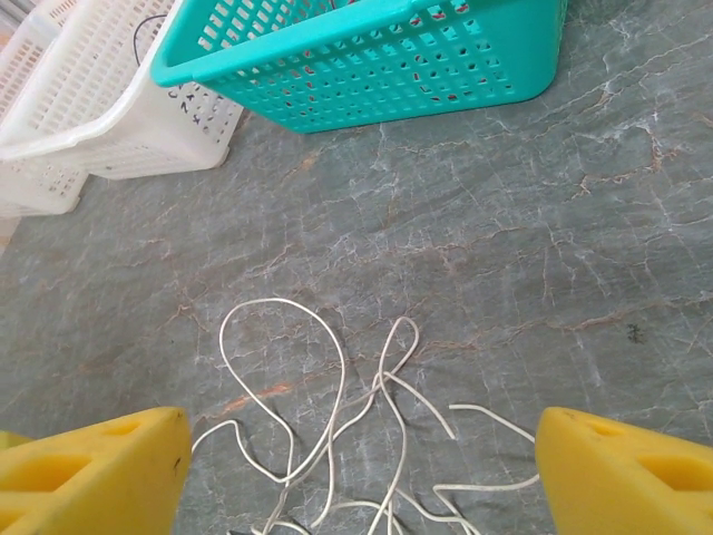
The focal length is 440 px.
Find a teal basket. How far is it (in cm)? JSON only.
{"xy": [345, 64], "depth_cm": 22.6}
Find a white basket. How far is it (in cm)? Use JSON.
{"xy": [135, 127], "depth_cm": 30.6}
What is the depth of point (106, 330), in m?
0.380
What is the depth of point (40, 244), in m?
0.540
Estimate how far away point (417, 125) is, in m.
0.283
